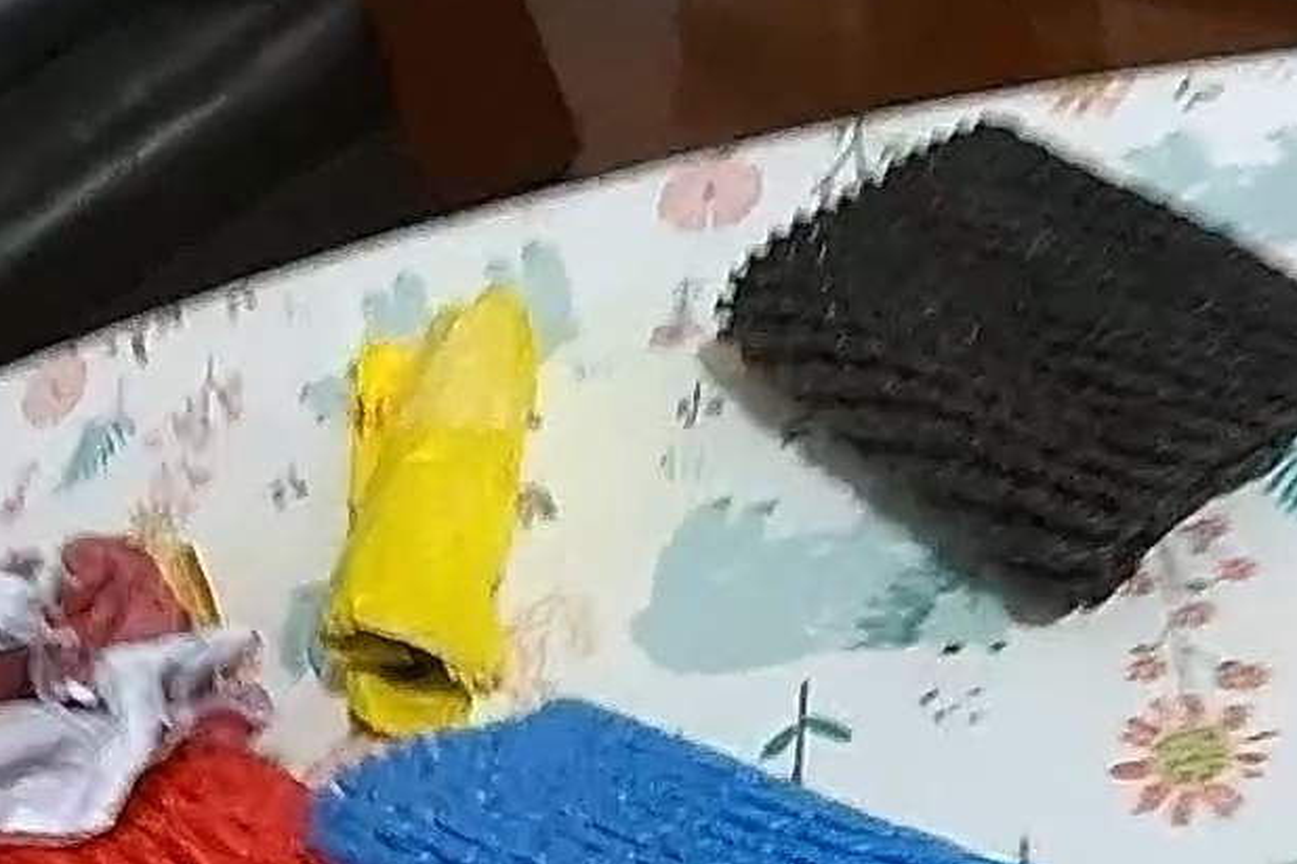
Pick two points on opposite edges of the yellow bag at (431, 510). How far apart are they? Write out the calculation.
Real span ≈ 2.9 cm
Endpoints: (350, 501), (515, 520)
Span in the image = √((515 − 350)² + (520 − 501)²) = 166 px
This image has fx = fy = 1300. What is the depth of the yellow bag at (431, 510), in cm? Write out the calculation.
Depth = focal length × real span / span in the image = 1300 × 2.9 / 166 = 22.7 cm
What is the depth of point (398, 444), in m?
0.221
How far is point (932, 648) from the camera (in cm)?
19.1
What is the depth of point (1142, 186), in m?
0.221
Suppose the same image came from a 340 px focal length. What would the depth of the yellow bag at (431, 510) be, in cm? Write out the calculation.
Depth = focal length × real span / span in the image = 340 × 2.9 / 166 = 5.9 cm
